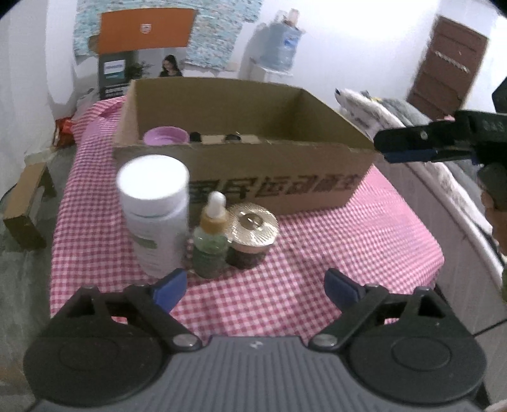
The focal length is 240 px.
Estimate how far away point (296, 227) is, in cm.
31.0
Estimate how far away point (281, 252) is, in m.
0.275
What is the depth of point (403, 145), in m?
0.214
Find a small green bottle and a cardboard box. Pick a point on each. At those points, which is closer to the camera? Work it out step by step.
Small green bottle: at (210, 239), depth ≈ 19.5 cm
Cardboard box: at (309, 159), depth ≈ 25.3 cm
Compare the depths: 19.5 < 25.3
Answer: small green bottle
